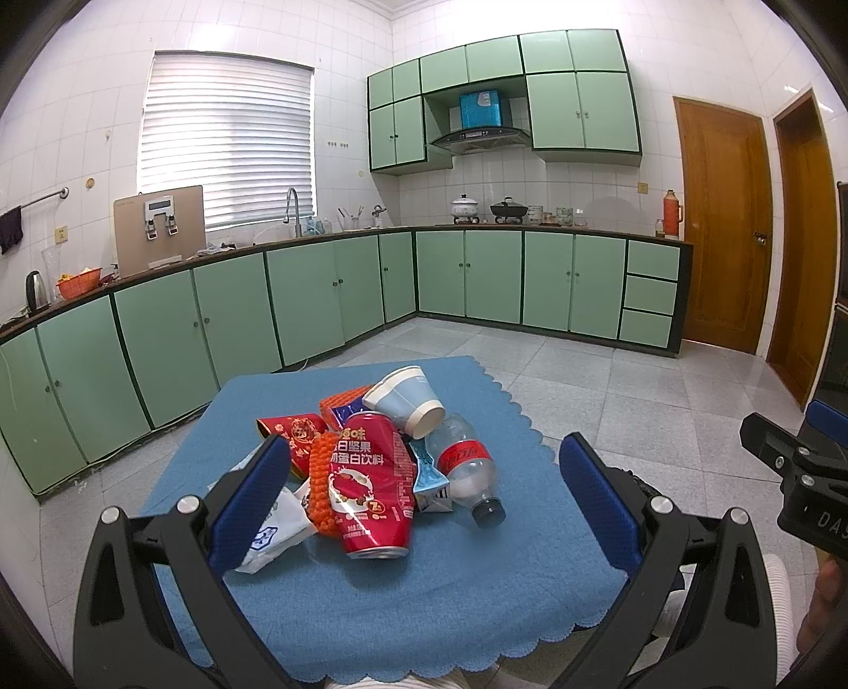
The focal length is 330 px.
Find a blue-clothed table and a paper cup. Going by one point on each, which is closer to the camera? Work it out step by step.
Blue-clothed table: pixel (370, 608), depth ≈ 21.7 cm
Paper cup: pixel (406, 400), depth ≈ 38.3 cm
Depths: 21.7 < 38.3
Answer: blue-clothed table
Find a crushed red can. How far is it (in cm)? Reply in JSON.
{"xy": [370, 481], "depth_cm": 30.5}
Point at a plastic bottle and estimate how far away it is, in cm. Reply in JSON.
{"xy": [468, 467], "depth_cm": 33.7}
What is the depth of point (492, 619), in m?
0.200
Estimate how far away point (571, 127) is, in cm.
172.9
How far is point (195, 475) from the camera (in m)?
0.358
